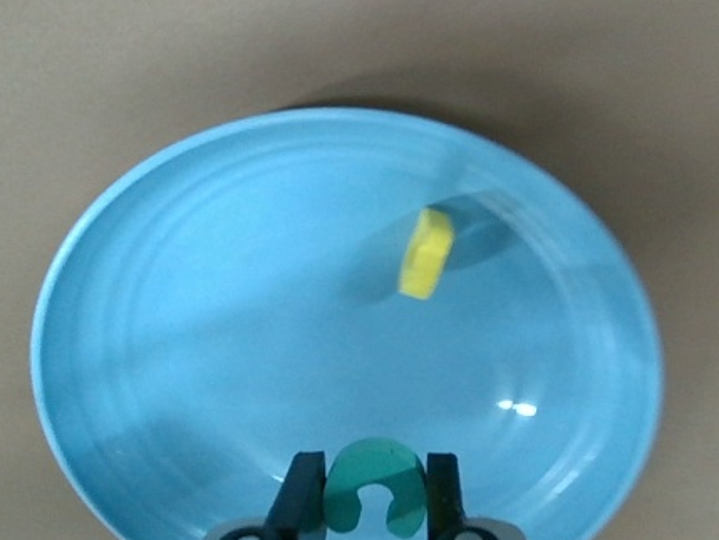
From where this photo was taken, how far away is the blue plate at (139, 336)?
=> 22.4 cm
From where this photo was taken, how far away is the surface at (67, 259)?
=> 19.6 cm
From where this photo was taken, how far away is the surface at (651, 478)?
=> 24.5 cm
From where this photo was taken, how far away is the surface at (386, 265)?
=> 20.9 cm
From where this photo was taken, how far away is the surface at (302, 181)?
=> 19.7 cm
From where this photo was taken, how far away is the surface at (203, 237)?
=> 20.8 cm
